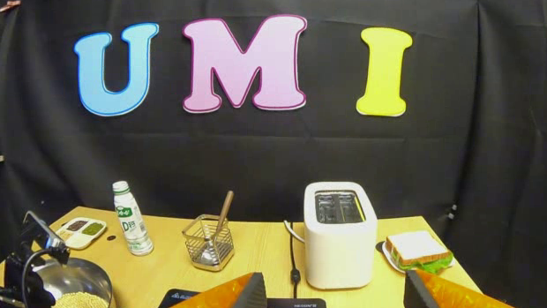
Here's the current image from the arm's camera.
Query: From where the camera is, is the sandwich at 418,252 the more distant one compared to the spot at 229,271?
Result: No
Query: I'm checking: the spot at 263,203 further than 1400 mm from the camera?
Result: No
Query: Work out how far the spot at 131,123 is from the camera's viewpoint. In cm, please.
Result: 86.0
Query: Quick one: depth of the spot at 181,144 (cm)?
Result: 88.8
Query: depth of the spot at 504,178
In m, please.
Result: 0.722
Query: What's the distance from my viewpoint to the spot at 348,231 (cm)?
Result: 44.0
